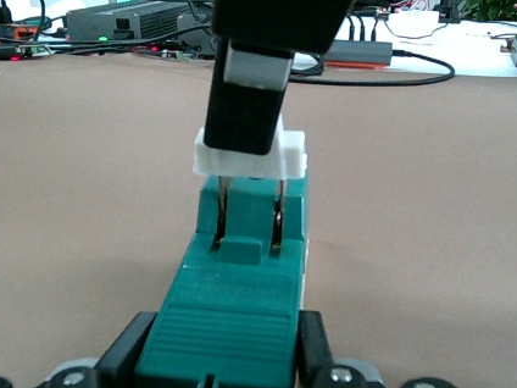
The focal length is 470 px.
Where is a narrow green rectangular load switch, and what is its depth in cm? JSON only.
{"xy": [216, 372], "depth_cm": 12.5}
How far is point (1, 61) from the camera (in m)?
0.626
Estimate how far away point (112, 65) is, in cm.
60.9
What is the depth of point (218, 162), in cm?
17.4
